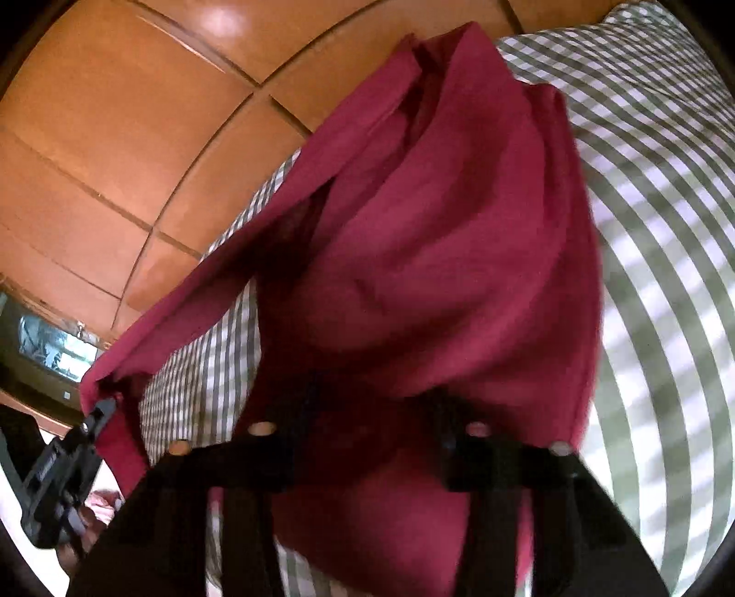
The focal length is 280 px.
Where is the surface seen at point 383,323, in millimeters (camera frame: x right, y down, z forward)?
(9, 9, 148)

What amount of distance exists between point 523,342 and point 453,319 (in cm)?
3.7

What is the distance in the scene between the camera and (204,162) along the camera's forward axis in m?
0.390

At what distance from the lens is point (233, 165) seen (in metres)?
0.411

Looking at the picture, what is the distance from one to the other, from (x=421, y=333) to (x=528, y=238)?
0.075 m

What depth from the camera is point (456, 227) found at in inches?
5.39

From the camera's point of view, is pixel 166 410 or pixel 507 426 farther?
pixel 166 410

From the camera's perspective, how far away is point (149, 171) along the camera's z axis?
36.2 cm

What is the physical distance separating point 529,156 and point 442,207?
0.067 meters

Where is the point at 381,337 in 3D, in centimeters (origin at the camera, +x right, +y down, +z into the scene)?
(0.8, 1.6, 14.8)

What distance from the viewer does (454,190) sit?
0.482ft

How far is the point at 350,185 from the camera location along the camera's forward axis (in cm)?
19.7

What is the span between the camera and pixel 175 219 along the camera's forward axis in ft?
1.548

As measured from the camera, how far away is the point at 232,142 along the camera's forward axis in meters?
0.373

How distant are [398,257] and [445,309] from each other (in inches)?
1.47

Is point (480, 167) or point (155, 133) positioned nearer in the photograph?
point (480, 167)

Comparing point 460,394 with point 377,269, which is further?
point 377,269
